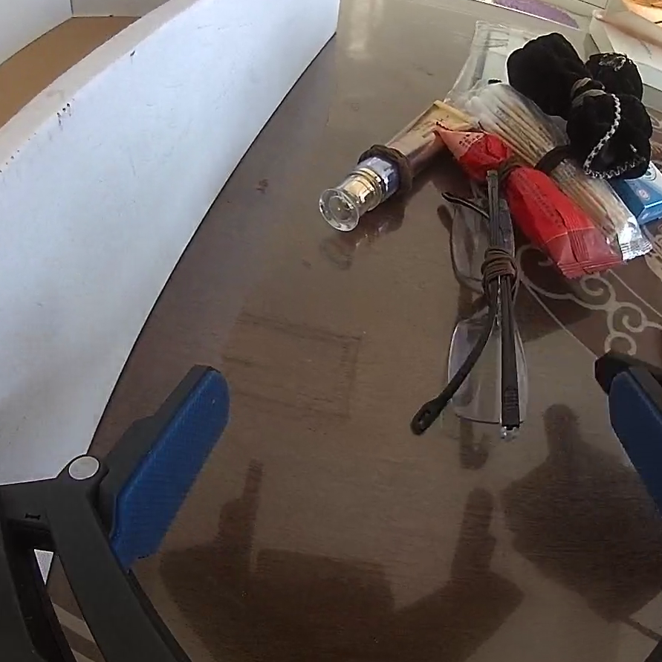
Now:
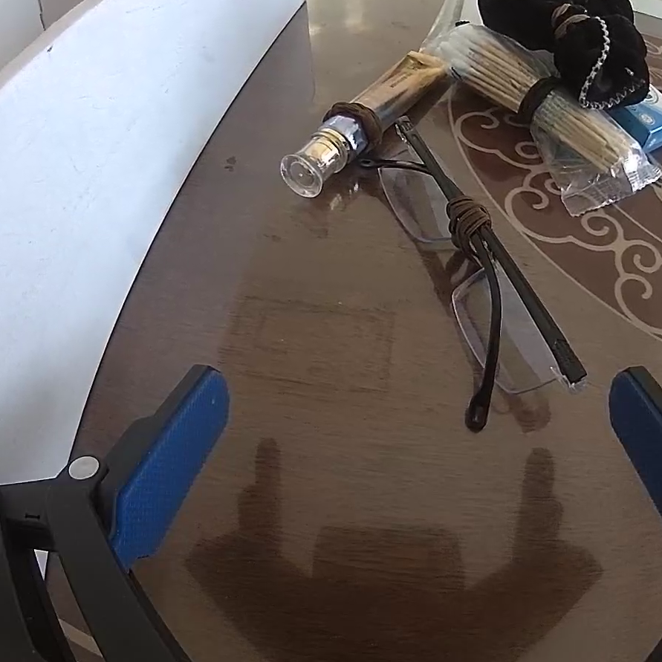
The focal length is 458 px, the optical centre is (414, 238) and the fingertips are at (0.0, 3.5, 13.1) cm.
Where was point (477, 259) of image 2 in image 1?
[488, 305]
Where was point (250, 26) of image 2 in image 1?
[290, 53]
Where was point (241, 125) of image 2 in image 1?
[269, 147]
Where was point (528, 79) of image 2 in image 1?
[545, 144]
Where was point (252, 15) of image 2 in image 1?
[294, 43]
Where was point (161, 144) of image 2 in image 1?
[203, 158]
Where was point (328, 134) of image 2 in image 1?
[366, 173]
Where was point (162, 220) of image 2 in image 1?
[194, 231]
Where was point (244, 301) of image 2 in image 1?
[257, 318]
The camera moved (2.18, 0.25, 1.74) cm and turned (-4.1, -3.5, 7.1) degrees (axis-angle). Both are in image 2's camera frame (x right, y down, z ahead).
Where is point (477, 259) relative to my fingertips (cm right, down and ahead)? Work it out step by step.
Match in image 1: (488, 305)
Lens distortion: small
Corrected for the turn = (488, 305) rotated by (4.1, 3.5, -7.1) degrees = (522, 261)
Shift in x = 522 − 477 = 45 px
Pixels from centre = 522 − 414 = 108 px
Depth = (focal length × move right − pixels from centre × move ahead) ÷ shift = (458 × 2.18 − 108 × 1.74) ÷ 45 = (998.44 − 187.92) ÷ 45 = 810.52 ÷ 45 = 18.0 cm
Right of the camera = (x − centre x) × depth ÷ focal length = (477 − 414) × 18.0 ÷ 458 = 2.5 cm
Down from the camera = (y − centre y) × depth ÷ focal length = (259 − 238) × 18.0 ÷ 458 = 0.8 cm
Offset = (right, down, depth) − fingertips = (2.5, 0.8, 18.0) − (0.0, 3.5, 13.1) = (2.5, -2.7, 4.9) cm
Between the fingers? no
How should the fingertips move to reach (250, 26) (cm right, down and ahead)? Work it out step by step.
Match in image 1: (290, 53)
Lens distortion: too large to triangulate
Estimated depth ≈ 24.4 cm
Right of the camera ≈ -10.0 cm
Down from the camera ≈ -12.9 cm
Offset = (right, down, depth) − fingertips = (-10.0, -12.9, 24.4) − (0.0, 3.5, 13.1) = (-10.0, -16.4, 11.3) cm
Between the fingers? no
